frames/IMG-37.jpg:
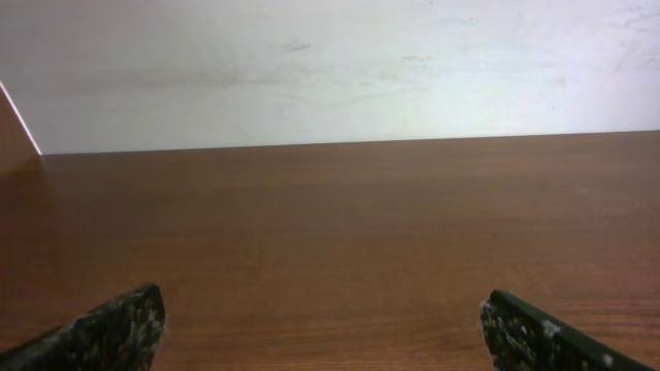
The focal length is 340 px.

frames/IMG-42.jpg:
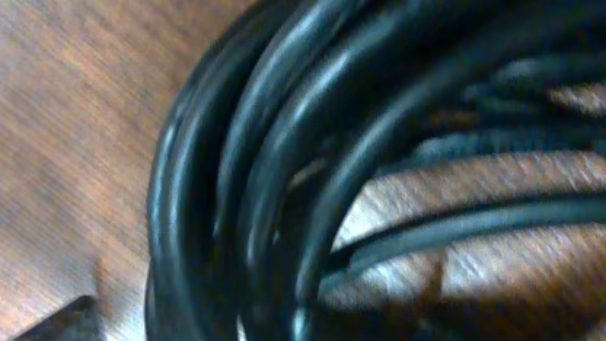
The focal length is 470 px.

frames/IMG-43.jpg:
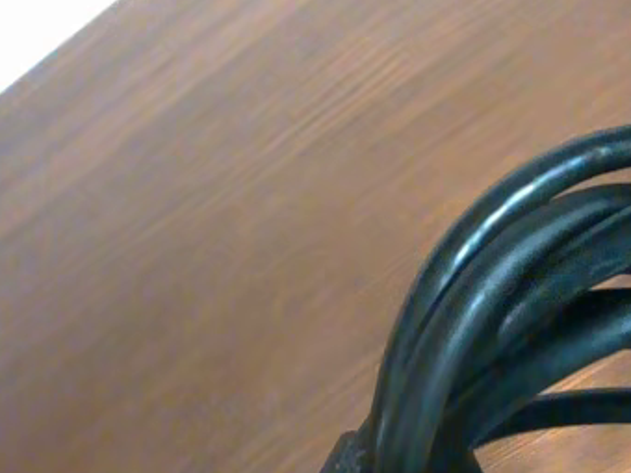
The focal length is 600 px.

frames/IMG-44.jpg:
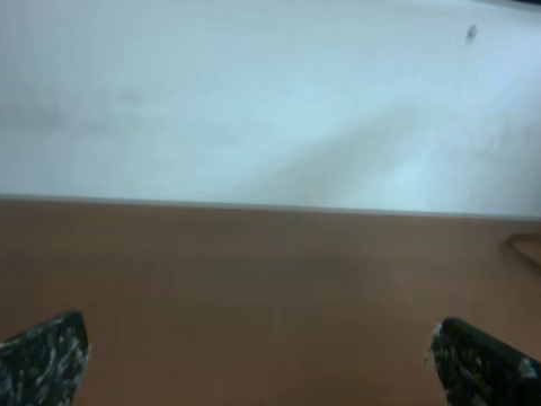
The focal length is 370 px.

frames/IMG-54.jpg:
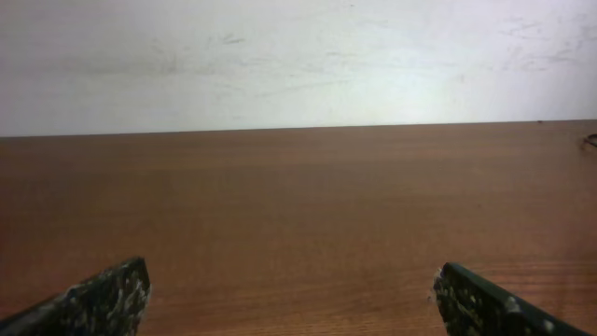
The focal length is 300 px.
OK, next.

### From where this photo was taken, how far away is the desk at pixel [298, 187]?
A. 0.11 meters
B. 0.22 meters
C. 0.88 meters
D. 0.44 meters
D

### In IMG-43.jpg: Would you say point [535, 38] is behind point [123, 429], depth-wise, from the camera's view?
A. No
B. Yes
A

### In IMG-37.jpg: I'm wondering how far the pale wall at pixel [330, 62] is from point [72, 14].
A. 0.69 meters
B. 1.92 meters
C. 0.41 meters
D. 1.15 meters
C

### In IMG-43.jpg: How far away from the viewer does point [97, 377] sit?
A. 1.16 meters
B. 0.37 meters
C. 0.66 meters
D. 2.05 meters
B

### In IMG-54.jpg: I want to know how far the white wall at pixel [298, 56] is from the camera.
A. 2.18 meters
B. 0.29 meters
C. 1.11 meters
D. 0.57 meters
D

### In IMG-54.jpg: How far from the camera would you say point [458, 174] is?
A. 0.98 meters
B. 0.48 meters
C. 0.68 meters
B

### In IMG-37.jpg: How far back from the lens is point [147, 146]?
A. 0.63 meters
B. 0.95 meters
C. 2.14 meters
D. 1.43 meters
A

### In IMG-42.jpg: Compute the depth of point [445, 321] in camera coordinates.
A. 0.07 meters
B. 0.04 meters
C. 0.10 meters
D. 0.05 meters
C

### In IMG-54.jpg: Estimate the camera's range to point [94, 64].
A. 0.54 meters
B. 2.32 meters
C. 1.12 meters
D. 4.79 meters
A

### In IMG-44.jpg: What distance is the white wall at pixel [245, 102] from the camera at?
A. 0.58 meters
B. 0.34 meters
A

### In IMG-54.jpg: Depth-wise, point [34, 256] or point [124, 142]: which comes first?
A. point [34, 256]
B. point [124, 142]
A

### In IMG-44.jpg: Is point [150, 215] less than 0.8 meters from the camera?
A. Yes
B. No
A

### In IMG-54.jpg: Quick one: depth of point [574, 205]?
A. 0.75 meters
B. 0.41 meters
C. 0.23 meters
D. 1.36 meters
B

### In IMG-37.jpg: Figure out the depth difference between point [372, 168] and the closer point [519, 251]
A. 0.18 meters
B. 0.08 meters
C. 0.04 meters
A

